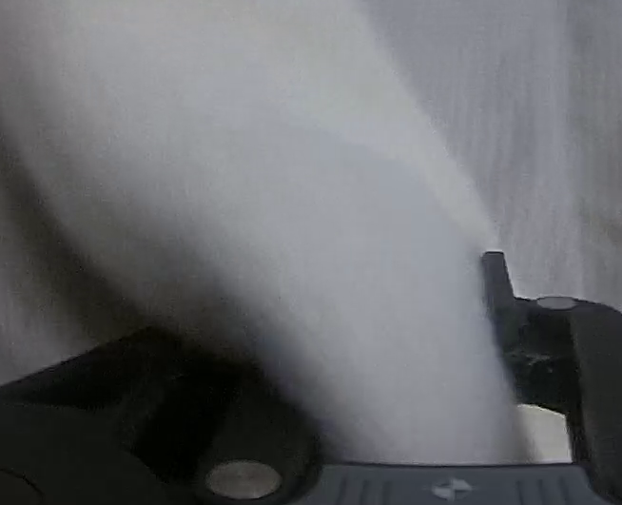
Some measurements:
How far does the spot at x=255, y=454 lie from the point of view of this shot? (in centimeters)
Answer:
7.2cm
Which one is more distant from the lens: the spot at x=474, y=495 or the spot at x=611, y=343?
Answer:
The spot at x=611, y=343
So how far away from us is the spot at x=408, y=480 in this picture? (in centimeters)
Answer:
6.6cm
